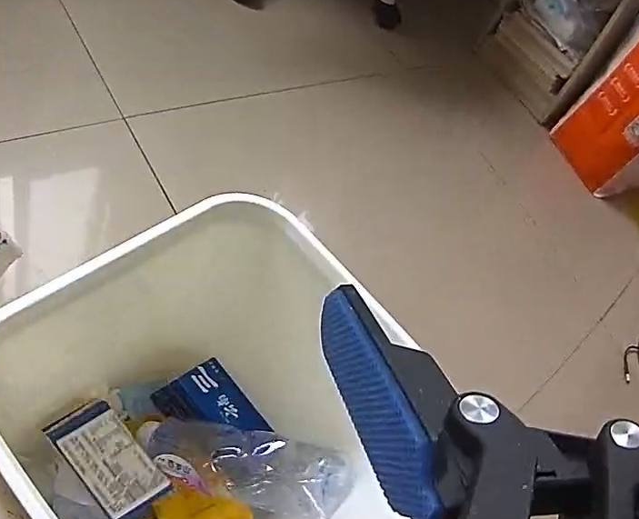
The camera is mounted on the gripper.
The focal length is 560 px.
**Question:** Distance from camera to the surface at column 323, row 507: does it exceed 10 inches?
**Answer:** yep

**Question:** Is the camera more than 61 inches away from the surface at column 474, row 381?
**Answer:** nope

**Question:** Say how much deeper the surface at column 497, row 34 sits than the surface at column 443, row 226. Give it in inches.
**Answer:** 12.8

